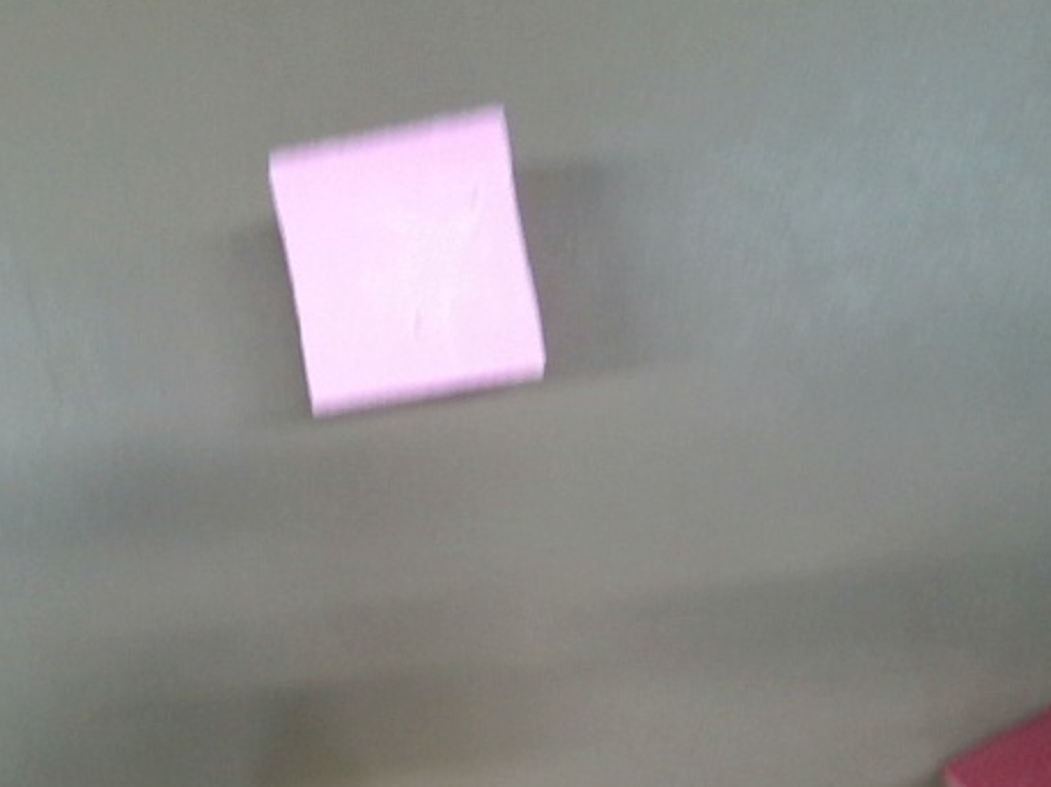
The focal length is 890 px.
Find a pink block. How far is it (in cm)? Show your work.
Location: (402, 226)
Endpoints: (293, 282), (521, 242)
Size in the image = sqrt((521 - 293)^2 + (282 - 242)^2) = 231 px
Physical size: about 5.7 cm
Distance from the camera = focal length * physical size / size in the image = 890 * 5.7 / 231 = 22.0 cm
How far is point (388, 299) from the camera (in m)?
0.22
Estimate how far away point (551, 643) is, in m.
0.29
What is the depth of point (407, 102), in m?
0.27
